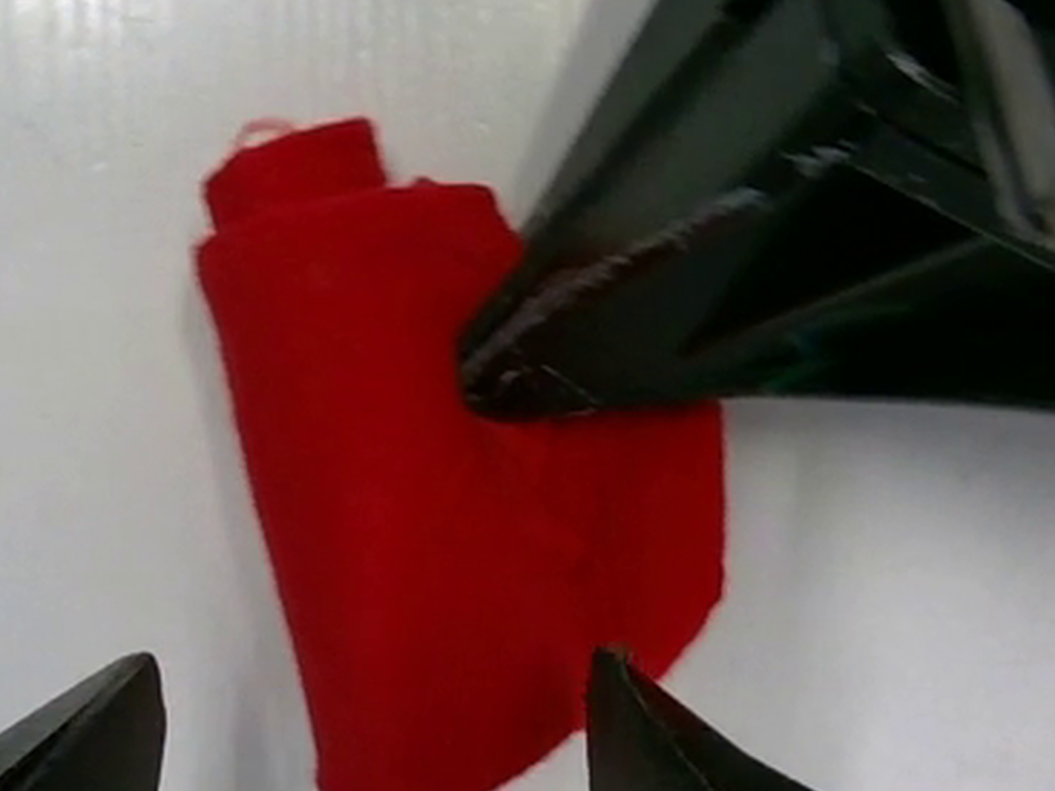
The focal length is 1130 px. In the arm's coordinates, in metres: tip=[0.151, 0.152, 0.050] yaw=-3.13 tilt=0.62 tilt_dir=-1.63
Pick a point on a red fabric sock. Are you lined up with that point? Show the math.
Red fabric sock: pixel (458, 556)
Spot straight below the gripper: (367, 638)
Gap right in the image ≈ 0.014 m
Gap up in the image ≈ 0.012 m
Image right, in the arm's axes = (cos(yaw), sin(yaw)) = (cos(-3.13), sin(-3.13)) = (-1.000, -0.012)
Image up, in the arm's axes = (-sin(yaw), cos(yaw)) = (0.012, -1.000)
Move = gap right * image right + gap up * image up = 0.014 * (-1.000, -0.012) + 0.012 * (0.012, -1.000) = (-0.014, -0.012) m
Target = tip + move = (0.151, 0.152) + (-0.014, -0.012) = (0.137, 0.140) m
Distance to move = sqrt((-0.014)^2 + (-0.012)^2) = 0.018 m
Lined up (within 0.02 m)? 0.018 < 0.02, so yes
